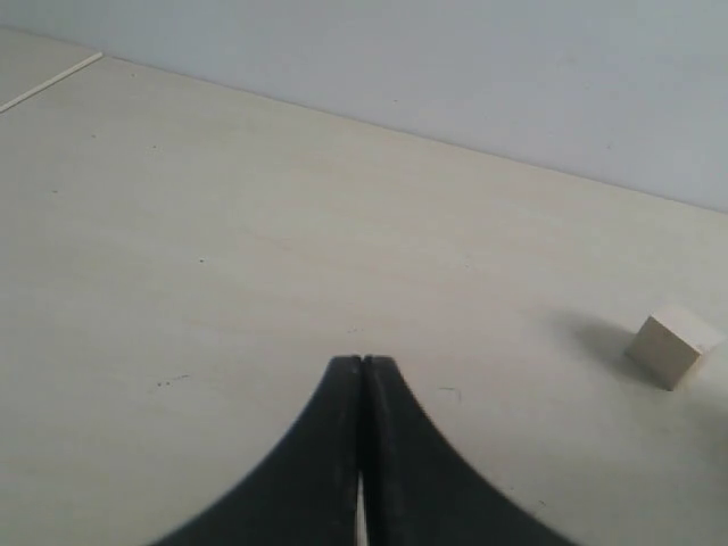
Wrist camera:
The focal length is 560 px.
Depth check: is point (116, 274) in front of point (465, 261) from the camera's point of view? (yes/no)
Yes.

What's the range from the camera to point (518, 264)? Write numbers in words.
Forty-nine centimetres.

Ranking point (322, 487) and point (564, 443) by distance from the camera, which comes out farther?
Point (564, 443).

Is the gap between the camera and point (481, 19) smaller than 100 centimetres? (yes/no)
Yes.

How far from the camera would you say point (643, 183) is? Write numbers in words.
Sixty-six centimetres.

